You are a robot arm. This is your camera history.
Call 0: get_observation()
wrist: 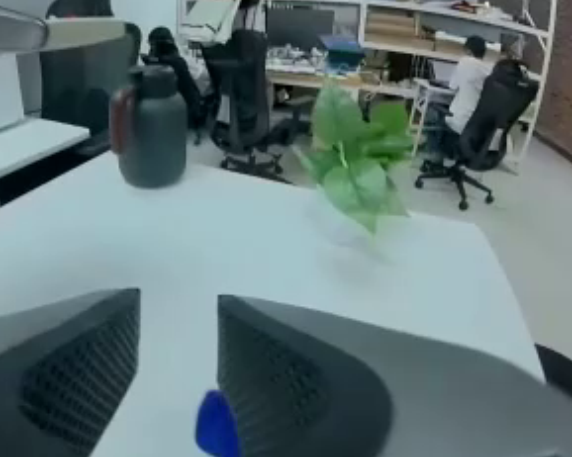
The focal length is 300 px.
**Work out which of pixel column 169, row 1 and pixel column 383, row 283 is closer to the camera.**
Pixel column 383, row 283 is closer.

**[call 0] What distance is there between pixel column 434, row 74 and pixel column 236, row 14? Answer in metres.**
Roughly 2.10 m.

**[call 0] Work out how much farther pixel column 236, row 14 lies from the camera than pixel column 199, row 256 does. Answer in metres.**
0.87 m.

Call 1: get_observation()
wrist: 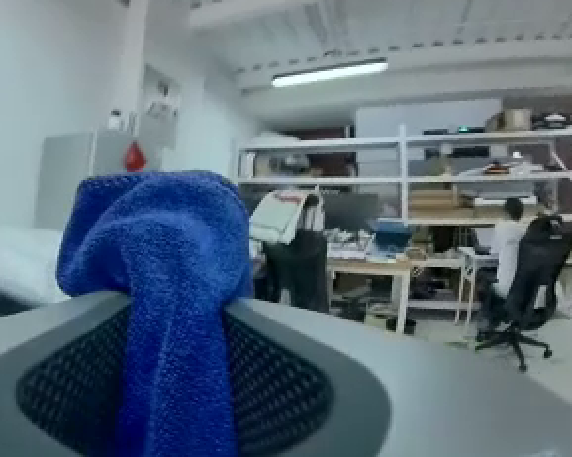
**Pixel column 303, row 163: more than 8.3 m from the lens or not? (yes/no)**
No.

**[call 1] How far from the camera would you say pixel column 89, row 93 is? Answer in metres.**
It's roughly 1.55 m from the lens.

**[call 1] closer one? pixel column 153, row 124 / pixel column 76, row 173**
Pixel column 76, row 173 is closer to the camera.

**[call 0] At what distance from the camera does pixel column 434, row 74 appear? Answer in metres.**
2.55 m or so.

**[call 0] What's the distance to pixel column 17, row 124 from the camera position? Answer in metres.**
Estimated at 0.61 m.

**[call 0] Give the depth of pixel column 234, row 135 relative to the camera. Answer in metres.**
Approximately 1.58 m.

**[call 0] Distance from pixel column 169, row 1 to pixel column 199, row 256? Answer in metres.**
approx 3.29 m

